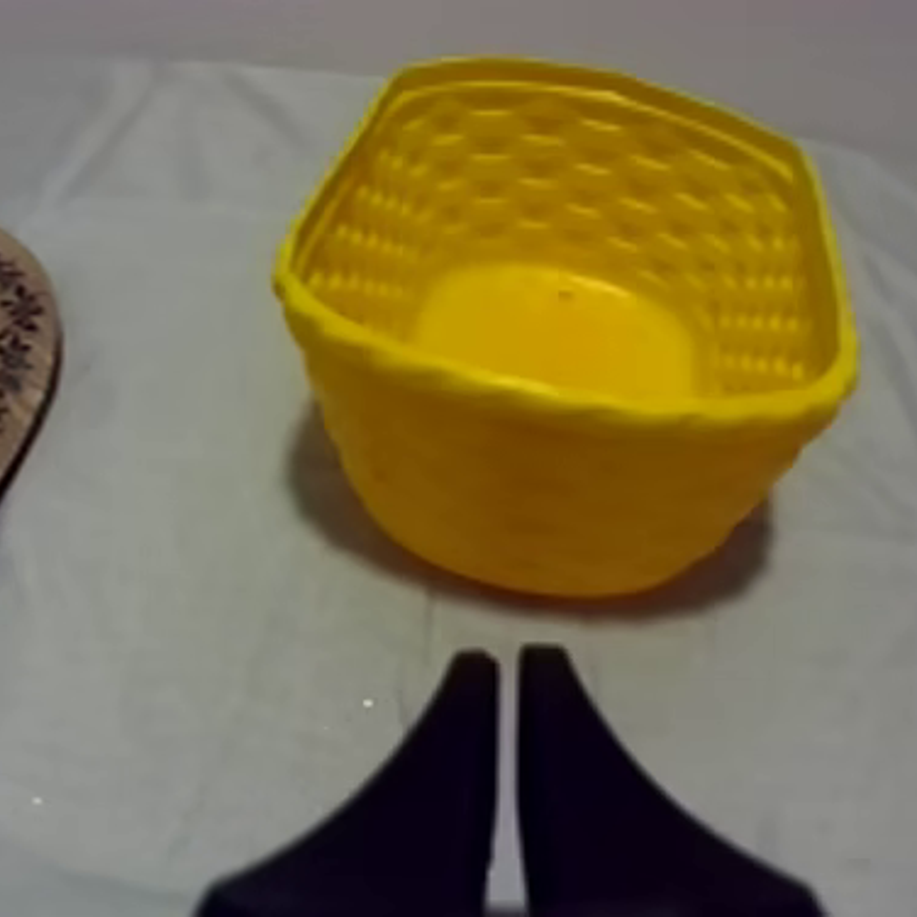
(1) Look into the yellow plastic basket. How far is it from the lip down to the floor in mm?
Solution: ~103 mm
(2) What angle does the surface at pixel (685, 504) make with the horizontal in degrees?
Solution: ~83 degrees
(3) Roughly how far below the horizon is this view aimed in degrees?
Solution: ~46 degrees
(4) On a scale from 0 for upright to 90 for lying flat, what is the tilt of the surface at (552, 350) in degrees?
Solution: ~89 degrees
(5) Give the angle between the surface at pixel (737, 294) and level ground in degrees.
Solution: ~76 degrees
